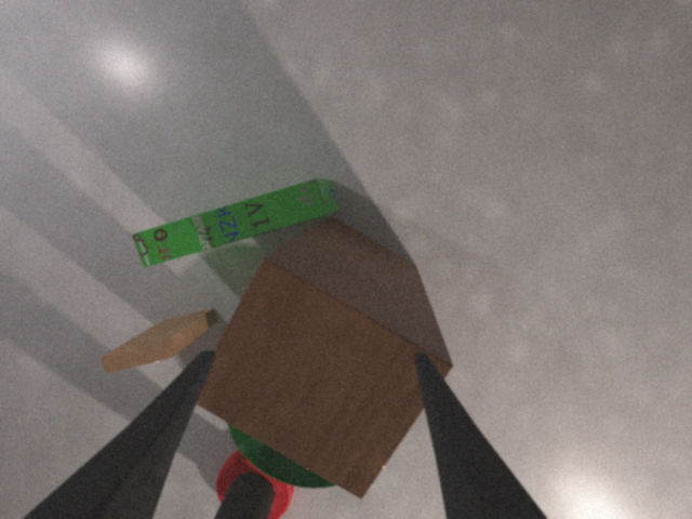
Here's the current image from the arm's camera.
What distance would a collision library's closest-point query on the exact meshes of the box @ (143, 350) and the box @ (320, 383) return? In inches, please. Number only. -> 3.8
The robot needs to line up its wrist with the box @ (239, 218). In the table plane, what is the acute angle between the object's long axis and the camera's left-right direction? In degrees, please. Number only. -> 16
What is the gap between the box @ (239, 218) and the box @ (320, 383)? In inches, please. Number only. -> 0.2
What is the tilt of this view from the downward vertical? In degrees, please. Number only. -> 12
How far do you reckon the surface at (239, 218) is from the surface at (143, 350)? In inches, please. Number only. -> 5.8
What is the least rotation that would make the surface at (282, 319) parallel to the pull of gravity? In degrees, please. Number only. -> 90
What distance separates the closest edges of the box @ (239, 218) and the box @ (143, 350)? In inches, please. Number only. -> 2.6
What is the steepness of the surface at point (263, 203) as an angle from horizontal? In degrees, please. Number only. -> 0
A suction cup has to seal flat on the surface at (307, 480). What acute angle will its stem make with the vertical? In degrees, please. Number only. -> 81
